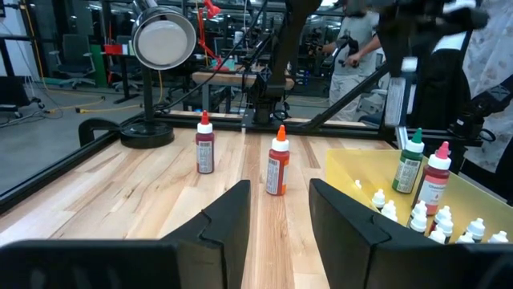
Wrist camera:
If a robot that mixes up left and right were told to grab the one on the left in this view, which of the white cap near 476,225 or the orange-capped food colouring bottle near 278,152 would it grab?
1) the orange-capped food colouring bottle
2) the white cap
2) the white cap
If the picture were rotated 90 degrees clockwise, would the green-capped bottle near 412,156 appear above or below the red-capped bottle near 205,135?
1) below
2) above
1) below
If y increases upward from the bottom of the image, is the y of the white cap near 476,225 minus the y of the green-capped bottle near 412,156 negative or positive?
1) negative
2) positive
1) negative
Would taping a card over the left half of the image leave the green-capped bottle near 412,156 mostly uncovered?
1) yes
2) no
1) yes
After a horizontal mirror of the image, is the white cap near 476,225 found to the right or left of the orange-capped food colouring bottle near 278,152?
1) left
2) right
1) left
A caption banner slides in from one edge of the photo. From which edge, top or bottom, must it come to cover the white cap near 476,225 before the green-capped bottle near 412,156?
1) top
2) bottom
2) bottom
